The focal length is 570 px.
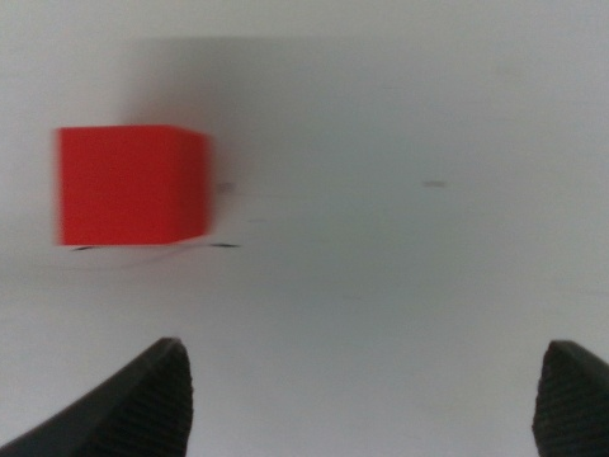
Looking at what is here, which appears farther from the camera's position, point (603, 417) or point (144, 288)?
point (144, 288)

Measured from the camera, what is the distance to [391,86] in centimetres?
28.5

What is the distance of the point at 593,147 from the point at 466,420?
149 mm

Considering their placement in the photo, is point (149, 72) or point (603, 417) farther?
point (149, 72)

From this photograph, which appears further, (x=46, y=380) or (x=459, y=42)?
(x=46, y=380)

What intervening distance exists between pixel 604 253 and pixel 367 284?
0.383ft

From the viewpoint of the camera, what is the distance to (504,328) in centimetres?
28.3

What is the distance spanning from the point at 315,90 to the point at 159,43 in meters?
0.085

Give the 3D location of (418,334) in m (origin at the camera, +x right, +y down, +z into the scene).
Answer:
(0.058, 0.054, 0.290)

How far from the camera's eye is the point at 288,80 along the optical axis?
29.2cm

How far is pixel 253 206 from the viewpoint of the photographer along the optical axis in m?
0.298

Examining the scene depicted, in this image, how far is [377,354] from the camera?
0.293m

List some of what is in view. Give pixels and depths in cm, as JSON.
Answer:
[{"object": "red cube", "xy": [133, 184], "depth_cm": 23.8}]

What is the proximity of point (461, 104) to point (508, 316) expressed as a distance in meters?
0.108

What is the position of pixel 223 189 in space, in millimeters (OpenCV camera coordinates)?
(-42, -20, 300)

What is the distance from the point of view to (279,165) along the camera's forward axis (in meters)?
0.295

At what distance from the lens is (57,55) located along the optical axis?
298 millimetres

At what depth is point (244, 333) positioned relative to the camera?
30.3 cm
